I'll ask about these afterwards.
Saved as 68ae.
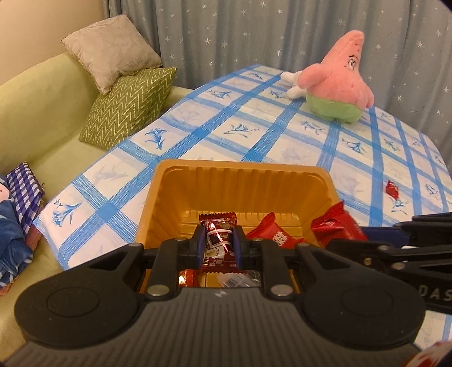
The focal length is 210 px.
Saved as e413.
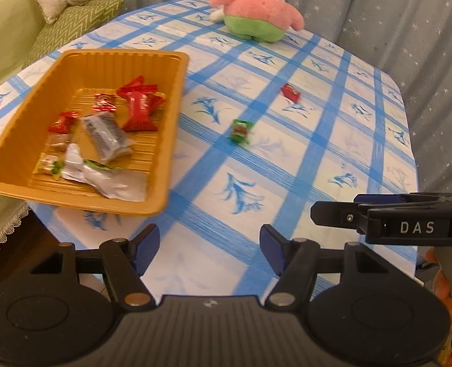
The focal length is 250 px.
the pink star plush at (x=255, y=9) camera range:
0.447 m
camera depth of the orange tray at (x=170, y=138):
0.234 m
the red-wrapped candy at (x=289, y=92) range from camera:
0.417 m
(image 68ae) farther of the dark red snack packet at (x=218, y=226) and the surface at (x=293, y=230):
The surface at (x=293, y=230)
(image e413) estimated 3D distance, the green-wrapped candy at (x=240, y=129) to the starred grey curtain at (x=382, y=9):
0.760 m
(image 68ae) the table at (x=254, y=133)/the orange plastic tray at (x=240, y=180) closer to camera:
The orange plastic tray
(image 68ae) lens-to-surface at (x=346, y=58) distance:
0.365 m
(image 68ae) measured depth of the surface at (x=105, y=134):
0.801 m
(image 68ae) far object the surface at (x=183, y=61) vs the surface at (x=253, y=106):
The surface at (x=183, y=61)
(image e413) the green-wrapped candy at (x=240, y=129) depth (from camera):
0.334 m
